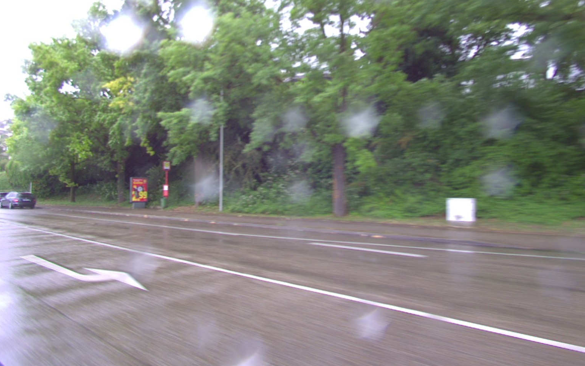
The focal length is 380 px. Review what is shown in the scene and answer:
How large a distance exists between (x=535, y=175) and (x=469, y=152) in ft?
8.81

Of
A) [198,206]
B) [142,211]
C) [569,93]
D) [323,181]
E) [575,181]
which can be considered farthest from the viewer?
[142,211]

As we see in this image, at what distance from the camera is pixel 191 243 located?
34.3ft

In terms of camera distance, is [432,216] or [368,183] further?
[368,183]

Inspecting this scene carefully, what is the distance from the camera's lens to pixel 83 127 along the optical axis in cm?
2827

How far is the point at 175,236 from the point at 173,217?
9.78m

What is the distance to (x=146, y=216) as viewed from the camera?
22298 millimetres

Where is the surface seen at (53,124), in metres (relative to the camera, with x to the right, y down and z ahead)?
(-15.51, -3.71, 24.81)

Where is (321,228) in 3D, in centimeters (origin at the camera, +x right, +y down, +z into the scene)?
(111, 166, 1429)

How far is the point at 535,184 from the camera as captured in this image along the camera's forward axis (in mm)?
15548

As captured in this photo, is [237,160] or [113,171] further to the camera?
[113,171]

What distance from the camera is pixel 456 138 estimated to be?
16.9m

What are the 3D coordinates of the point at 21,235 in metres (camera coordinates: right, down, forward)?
(-9.26, 1.73, 13.07)

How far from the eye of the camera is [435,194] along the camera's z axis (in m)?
16.1

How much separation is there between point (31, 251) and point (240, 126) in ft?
53.3

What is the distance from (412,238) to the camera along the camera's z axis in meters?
11.6

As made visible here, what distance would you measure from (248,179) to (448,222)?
13769mm

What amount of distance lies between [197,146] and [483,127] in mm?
16456

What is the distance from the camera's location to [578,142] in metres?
16.4

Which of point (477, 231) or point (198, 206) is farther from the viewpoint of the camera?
point (198, 206)

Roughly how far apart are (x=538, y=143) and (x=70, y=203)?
1589 inches

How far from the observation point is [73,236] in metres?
12.0

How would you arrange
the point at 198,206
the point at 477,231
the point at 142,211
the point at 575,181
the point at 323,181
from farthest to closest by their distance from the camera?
the point at 142,211 > the point at 198,206 > the point at 323,181 > the point at 575,181 > the point at 477,231
